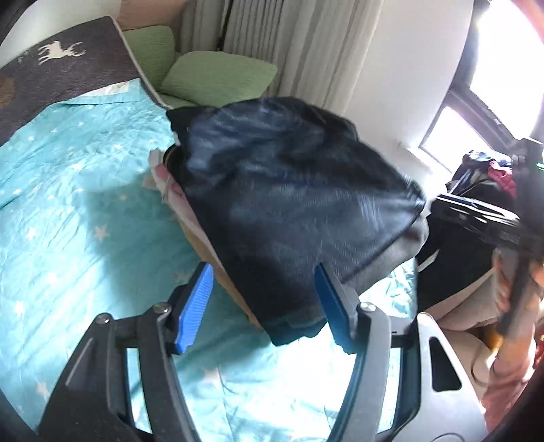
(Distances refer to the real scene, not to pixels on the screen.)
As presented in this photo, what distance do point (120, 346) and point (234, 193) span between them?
0.148m

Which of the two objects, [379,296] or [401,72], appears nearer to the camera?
[379,296]

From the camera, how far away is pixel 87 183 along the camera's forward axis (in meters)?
0.287

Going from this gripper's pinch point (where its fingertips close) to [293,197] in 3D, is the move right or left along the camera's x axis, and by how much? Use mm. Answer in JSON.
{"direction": "right", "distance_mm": 27}

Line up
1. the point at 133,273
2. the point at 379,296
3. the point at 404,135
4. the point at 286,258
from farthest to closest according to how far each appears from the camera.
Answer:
the point at 404,135 > the point at 379,296 > the point at 133,273 > the point at 286,258

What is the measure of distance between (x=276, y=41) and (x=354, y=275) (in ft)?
3.282

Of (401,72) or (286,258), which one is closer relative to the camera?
(286,258)

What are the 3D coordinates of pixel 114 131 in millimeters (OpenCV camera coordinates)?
(-449, -260, 476)

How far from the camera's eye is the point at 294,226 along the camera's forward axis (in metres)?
0.173

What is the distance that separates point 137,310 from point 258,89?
77.9cm

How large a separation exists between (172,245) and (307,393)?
25.9 cm

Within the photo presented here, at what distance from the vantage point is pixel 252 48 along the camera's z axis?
0.778 metres

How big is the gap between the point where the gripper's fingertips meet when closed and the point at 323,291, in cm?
4.6

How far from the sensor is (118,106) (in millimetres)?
531

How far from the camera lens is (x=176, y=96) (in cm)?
80.6

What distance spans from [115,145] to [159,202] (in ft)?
0.856

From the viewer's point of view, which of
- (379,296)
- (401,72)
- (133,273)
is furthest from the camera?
(401,72)

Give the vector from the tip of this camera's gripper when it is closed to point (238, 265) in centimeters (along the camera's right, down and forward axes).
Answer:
(-2.0, 0.3, 3.2)

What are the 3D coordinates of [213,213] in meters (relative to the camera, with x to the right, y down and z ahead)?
(-0.043, -0.004, 0.176)

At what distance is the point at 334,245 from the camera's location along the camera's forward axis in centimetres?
16.9

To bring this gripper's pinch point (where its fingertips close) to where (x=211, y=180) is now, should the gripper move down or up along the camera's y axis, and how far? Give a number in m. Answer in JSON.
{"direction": "up", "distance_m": 0.070}

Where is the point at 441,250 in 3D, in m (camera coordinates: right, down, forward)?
(0.448, 0.084, 0.384)

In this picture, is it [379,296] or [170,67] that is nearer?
[379,296]

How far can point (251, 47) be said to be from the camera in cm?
77.7

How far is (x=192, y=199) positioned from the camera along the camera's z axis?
184 mm

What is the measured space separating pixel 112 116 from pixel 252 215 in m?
0.694

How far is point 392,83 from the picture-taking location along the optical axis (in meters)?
0.633
